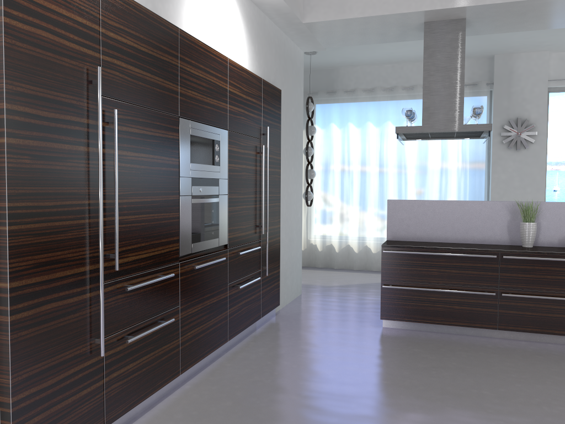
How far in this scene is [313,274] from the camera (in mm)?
8099

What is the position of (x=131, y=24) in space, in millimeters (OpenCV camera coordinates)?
(-870, -1080, 2812)

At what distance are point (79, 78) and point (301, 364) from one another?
8.82 ft

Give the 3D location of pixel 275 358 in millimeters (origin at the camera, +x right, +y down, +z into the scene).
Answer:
(-62, 1221, 4079)

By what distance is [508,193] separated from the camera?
7.61 meters

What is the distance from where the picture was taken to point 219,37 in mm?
4047

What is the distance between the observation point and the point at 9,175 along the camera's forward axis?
6.73 feet

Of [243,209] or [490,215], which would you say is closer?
[243,209]

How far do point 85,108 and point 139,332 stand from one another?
134cm

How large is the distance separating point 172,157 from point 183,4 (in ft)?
3.73

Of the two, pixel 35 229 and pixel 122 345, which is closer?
pixel 35 229

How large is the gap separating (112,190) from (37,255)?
599mm

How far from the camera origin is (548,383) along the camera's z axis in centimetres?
360

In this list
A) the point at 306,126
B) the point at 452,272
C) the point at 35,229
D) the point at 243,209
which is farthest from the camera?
the point at 306,126

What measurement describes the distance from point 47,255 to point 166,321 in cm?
110

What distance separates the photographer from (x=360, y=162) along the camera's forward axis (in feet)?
27.4

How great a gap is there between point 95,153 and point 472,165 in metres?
6.65

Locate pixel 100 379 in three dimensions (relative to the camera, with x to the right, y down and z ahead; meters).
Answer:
(-0.98, 0.89, 2.62)

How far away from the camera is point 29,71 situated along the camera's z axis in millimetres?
2135

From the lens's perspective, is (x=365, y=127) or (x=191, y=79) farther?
(x=365, y=127)

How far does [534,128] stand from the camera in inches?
293

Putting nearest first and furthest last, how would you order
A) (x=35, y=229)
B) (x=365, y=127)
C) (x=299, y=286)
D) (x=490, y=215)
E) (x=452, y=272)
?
(x=35, y=229) → (x=452, y=272) → (x=490, y=215) → (x=299, y=286) → (x=365, y=127)

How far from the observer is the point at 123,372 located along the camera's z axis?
282cm
